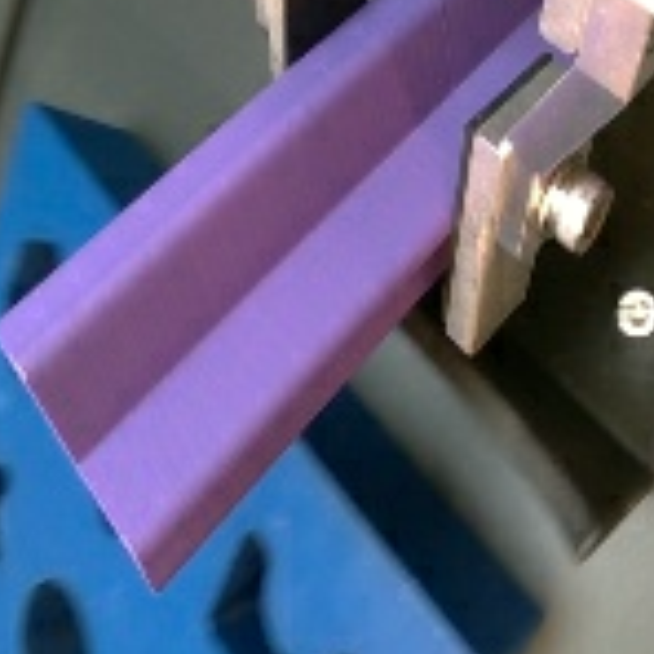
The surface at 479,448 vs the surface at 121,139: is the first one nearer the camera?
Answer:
yes
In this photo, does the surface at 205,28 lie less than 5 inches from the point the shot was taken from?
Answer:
no
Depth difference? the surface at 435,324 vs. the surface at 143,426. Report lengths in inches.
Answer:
1.8 inches
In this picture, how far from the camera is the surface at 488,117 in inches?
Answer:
4.4 inches
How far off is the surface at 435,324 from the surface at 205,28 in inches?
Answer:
6.7 inches
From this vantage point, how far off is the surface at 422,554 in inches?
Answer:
7.4 inches
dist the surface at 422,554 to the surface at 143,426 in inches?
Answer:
3.8 inches
